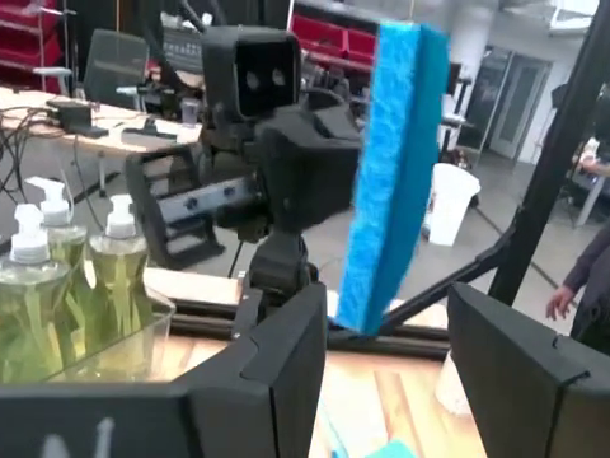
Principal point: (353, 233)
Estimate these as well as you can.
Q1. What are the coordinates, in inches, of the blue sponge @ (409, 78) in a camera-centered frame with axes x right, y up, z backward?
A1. [0.7, 1.8, -4.7]

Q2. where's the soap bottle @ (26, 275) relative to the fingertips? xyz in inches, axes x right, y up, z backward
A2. [-12.3, -0.8, -10.5]

